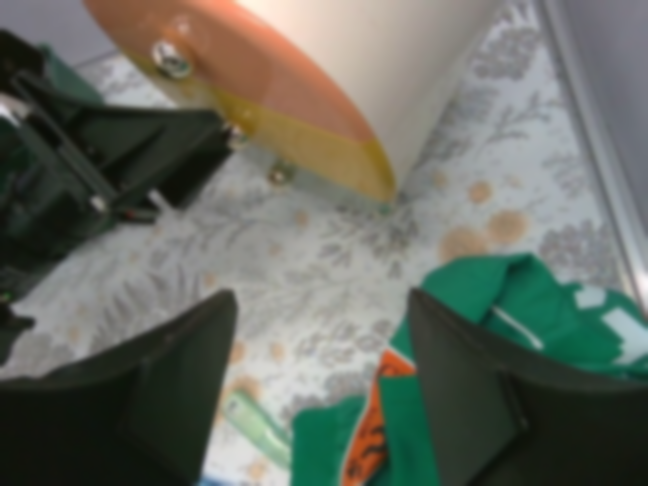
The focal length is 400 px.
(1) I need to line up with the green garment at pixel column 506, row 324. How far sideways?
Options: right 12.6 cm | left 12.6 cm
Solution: right 12.6 cm
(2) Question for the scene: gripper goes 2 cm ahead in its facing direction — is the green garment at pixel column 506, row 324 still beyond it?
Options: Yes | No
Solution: Yes
